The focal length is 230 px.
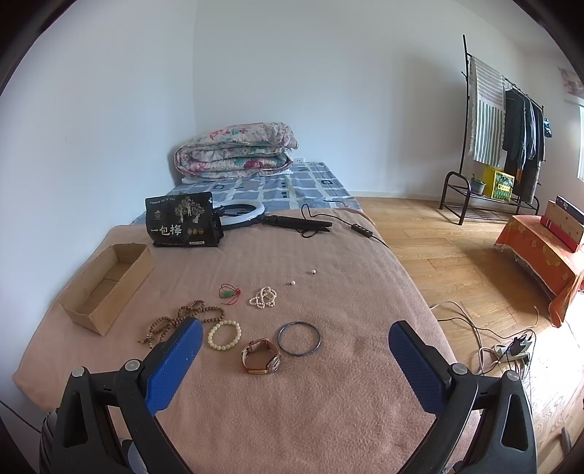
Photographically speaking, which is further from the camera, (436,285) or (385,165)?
(385,165)

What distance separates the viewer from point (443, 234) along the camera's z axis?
4.253ft

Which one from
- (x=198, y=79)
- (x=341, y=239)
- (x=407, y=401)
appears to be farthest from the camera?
(x=198, y=79)

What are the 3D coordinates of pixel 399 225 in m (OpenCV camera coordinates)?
(0.723, -0.189, 1.403)

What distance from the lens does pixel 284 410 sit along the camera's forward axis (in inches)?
9.58

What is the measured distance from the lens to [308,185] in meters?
1.106

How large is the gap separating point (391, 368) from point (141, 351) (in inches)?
16.29

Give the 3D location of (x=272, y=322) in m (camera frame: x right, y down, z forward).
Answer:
(-0.035, 0.118, 0.375)

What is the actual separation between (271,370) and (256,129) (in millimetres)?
1215

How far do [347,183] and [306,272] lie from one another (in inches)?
59.78

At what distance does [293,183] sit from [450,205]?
1.589 meters

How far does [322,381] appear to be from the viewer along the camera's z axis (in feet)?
0.920

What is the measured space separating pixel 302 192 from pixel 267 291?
657 millimetres

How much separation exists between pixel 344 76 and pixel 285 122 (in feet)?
2.016

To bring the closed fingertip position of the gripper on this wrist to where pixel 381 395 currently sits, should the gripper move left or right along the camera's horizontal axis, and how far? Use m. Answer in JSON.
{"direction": "right", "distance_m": 0.122}

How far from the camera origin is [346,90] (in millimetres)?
1363

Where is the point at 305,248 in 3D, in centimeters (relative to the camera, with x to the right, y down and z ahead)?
(3.0, -1.4, 57.3)

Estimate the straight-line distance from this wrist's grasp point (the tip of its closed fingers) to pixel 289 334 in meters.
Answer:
0.243

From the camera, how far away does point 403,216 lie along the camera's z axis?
153.0cm

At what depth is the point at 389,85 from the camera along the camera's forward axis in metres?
1.314

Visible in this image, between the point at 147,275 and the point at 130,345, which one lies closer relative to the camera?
the point at 130,345

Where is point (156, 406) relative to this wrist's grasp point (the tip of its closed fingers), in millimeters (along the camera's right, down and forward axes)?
(-51, 20, -73)

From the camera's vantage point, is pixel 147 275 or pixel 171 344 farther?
pixel 147 275

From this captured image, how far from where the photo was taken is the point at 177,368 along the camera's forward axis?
7.8 cm

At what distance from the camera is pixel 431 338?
1.059 feet

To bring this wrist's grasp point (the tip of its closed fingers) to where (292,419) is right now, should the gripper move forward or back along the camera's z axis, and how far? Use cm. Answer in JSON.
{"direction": "forward", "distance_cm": 10.3}

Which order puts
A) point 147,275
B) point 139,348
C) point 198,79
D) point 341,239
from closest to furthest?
point 139,348 < point 147,275 < point 341,239 < point 198,79
